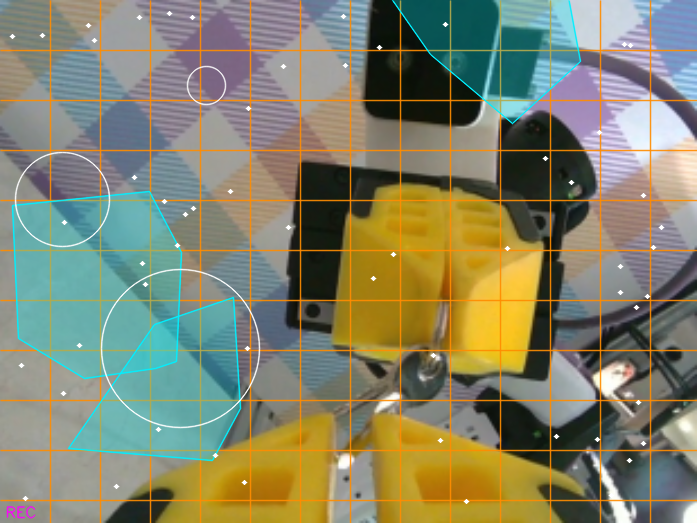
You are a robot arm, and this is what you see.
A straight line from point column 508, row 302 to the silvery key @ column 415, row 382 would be 28 mm long.
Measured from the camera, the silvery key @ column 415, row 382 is 93 mm away.
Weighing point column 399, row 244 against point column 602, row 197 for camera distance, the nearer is point column 399, row 244.
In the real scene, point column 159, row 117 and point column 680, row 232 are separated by 790 mm, point to point.
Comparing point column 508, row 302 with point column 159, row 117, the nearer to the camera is point column 508, row 302.
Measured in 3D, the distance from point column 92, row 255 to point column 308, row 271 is 571 mm.
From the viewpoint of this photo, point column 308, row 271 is 177 mm away.
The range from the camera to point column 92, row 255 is 639 mm.
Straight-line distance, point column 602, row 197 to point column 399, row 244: 691 mm.
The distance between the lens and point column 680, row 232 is 704 mm.
